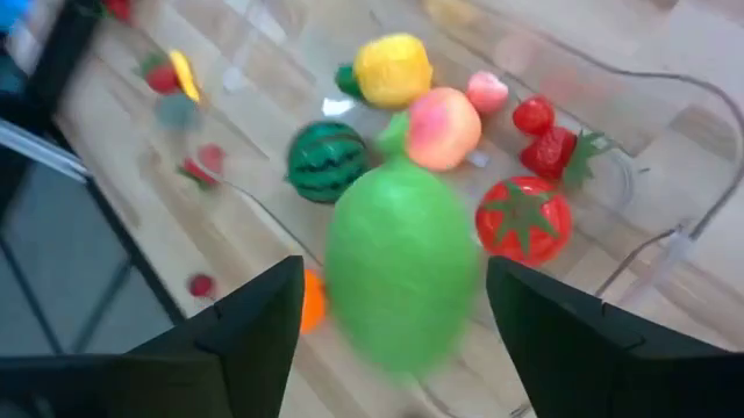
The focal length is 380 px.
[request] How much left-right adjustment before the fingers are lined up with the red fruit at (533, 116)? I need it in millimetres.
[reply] 91 millimetres to the right.
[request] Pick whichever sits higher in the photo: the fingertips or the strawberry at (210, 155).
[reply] The strawberry at (210, 155).
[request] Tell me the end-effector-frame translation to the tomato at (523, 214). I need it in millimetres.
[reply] 74 millimetres to the right / 22 millimetres down / 101 millimetres forward.
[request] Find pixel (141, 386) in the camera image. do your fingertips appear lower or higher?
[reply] Higher.
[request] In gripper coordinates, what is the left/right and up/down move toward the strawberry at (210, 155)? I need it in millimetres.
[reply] 176 millimetres to the left / 30 millimetres down.
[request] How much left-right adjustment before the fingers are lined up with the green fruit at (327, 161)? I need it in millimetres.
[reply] 41 millimetres to the left.
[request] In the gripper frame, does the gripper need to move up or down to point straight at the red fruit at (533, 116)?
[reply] Up.
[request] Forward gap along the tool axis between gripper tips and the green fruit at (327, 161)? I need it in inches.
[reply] 6.4 inches.
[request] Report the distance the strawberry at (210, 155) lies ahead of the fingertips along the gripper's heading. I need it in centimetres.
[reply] 28.7 centimetres.
